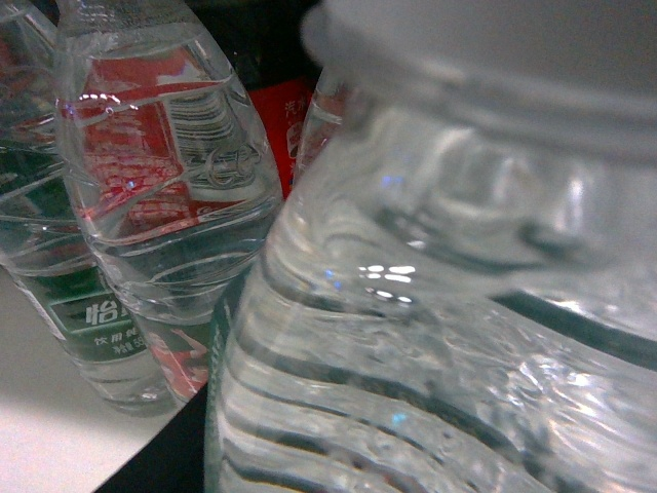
I need to know: is the point at x=78, y=275 nearer the camera than the point at x=159, y=417 is? Write 1 for yes and 0 for no.
=> 1
From where the camera sits, does the point at x=140, y=430 lie nearer than the point at x=9, y=203? Write 1 for yes and 0 for no.
=> 0
Is the point at x=103, y=476 less than 30 centimetres from the camera? Write 1 for yes and 0 for no.
=> 1
Could you estimate how far the point at x=113, y=460 is from the camera?
=> 20.9 centimetres
Can you measure the point at x=78, y=275 to the point at x=9, y=203?
=> 3.5 centimetres
How far does the camera sit from the point at x=124, y=391?
=> 22.3 centimetres
